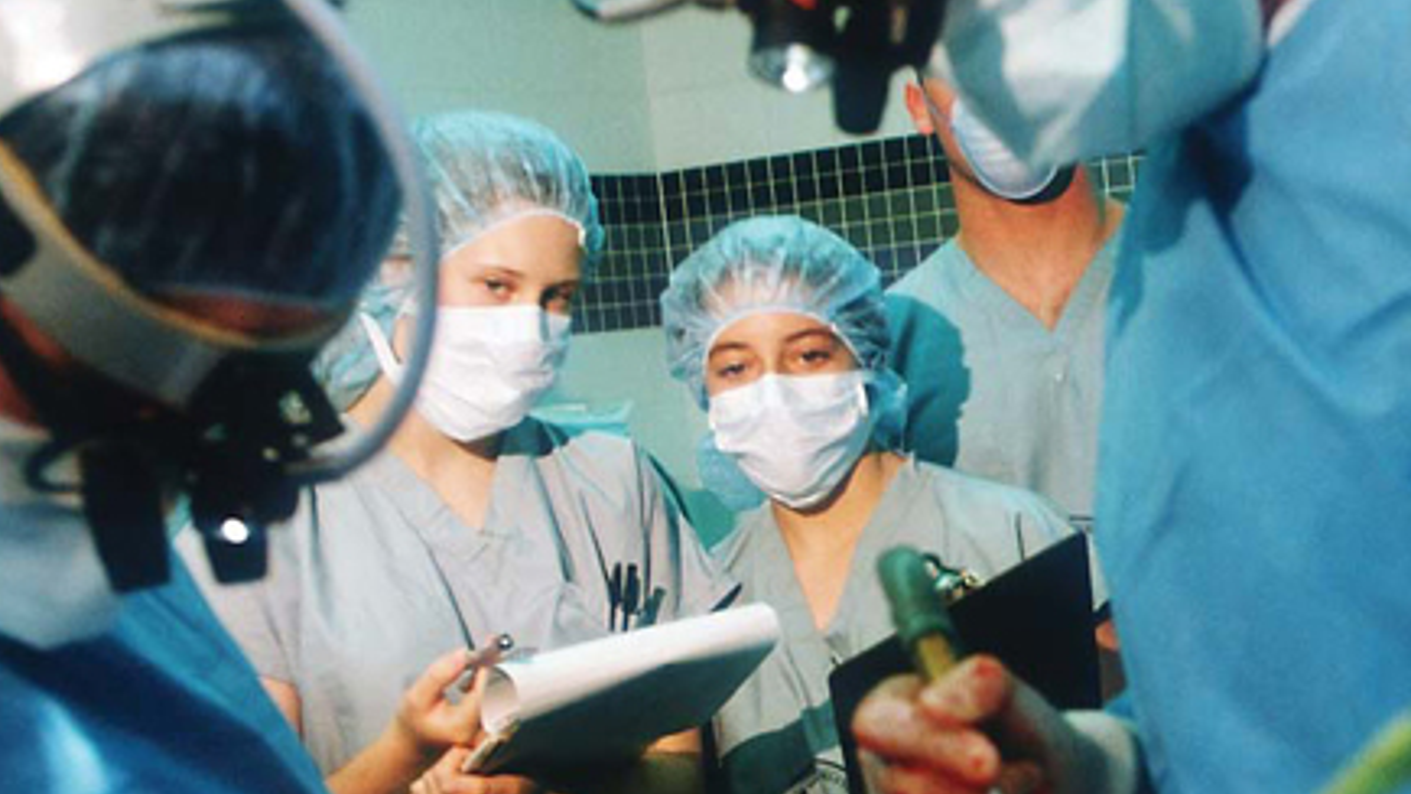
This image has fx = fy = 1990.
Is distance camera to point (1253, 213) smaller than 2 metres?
Yes.
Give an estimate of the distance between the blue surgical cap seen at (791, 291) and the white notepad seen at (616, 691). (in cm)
58.1
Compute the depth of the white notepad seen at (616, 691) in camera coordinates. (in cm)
145.8
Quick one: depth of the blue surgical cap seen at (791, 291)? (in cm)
190.6
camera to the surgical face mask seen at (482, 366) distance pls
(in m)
1.815
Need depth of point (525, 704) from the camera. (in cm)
141.4
